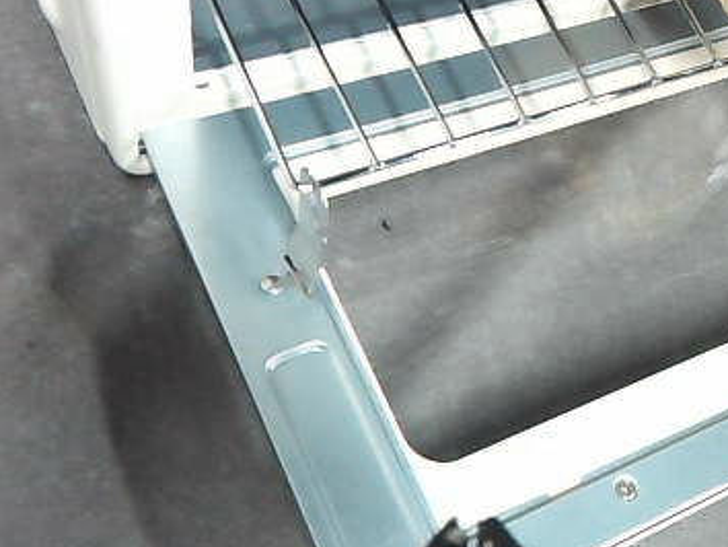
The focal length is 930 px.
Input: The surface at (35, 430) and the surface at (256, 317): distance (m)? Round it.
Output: 0.07
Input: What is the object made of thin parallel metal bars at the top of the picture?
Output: A wire rack
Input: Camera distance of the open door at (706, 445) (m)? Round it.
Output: 0.26
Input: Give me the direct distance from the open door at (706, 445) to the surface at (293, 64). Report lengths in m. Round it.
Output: 0.17
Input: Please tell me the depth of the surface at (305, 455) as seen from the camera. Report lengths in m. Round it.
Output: 0.25
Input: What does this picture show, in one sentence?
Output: It shows a close-up of a white appliance that looks like a toaster oven, with its door open and a wire rack inside, on a grey surface.
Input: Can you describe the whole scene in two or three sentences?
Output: A white appliance resembling a toaster oven sits on a mottled grey surface with its door folded down toward the camera. A metal wire rack is visible in the opening at the top, and the door's metal frame surrounds a window through which the grey surface can be seen. Dark tips, probably of a gripper, poke in at the bottom edge.
